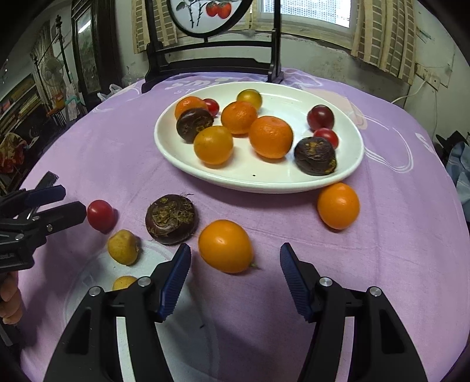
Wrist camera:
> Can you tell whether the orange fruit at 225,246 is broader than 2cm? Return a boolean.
true
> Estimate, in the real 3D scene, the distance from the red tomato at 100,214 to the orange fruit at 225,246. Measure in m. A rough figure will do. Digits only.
0.12
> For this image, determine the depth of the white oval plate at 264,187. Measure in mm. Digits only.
124
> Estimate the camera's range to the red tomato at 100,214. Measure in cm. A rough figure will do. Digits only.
13
